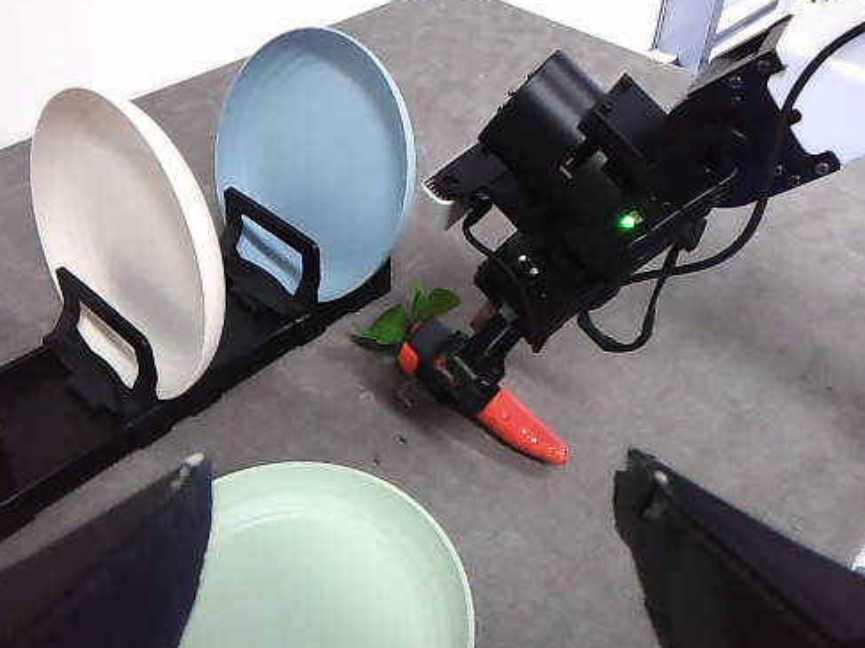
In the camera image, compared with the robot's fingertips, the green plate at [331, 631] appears lower.
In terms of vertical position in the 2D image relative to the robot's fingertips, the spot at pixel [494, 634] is further down.
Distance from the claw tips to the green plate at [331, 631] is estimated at 13.5 in.
